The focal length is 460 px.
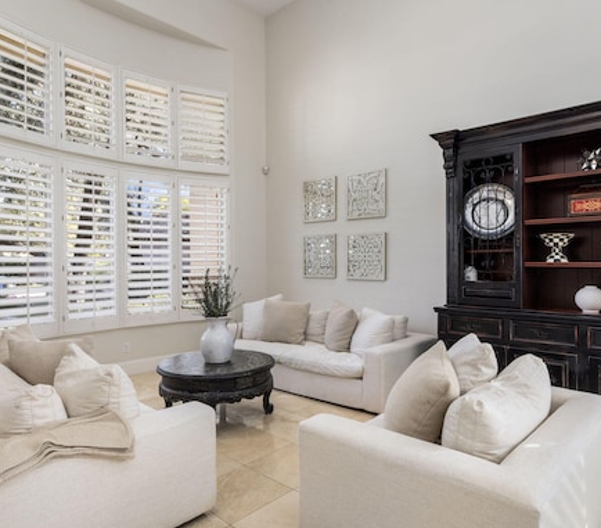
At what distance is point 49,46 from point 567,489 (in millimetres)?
5473

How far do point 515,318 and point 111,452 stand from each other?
2931mm

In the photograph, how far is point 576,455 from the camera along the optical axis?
1.73 metres

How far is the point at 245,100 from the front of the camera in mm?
6320

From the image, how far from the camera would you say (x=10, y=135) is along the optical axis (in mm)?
4300

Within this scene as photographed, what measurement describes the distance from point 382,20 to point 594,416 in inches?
180

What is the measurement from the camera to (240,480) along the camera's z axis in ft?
9.26

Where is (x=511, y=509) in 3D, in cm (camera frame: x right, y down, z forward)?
(67, 77, 145)

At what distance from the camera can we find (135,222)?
17.6ft

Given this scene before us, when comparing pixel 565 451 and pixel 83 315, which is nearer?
pixel 565 451

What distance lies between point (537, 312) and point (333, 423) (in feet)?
7.03

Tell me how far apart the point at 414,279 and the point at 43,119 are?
4067 mm

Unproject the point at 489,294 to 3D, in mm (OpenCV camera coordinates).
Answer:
(1557, 249, 3768)

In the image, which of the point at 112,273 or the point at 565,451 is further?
the point at 112,273

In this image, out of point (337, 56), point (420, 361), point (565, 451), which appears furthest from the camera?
point (337, 56)

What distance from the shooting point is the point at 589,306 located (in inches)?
132

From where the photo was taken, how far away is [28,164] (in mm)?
4484

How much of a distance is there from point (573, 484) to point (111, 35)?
228 inches

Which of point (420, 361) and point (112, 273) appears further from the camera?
point (112, 273)

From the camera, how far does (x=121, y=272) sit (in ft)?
17.2

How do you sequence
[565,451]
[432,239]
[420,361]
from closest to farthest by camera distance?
[565,451], [420,361], [432,239]

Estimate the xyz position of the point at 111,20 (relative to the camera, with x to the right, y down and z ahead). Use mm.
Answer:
(-2130, -2755, 5194)

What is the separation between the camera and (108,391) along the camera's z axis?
2131 mm
